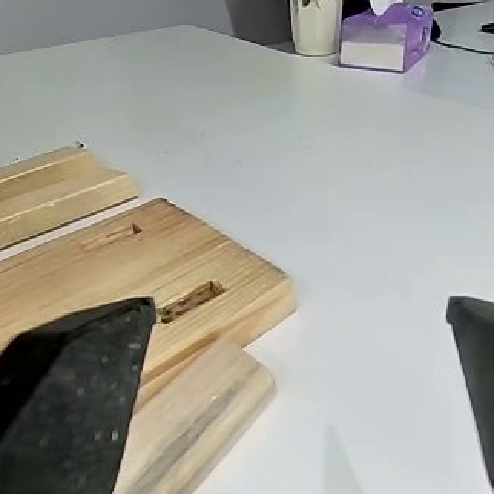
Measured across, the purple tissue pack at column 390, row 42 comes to 0.079 meters.
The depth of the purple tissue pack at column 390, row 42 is 0.615 meters.
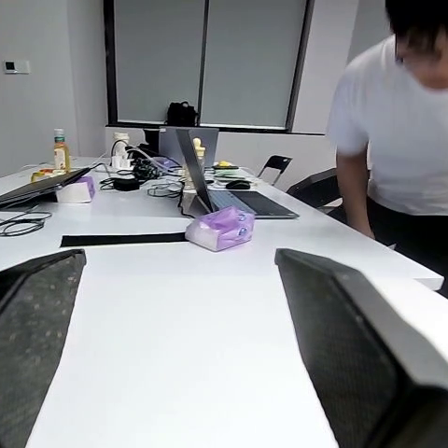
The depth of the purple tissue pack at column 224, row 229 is 0.557 meters.
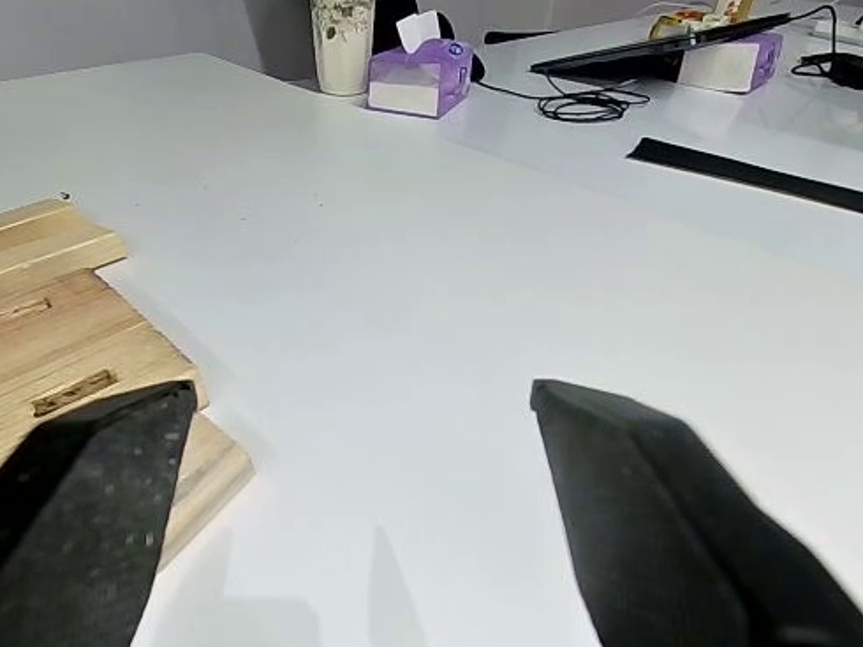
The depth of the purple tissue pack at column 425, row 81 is 0.629 meters.
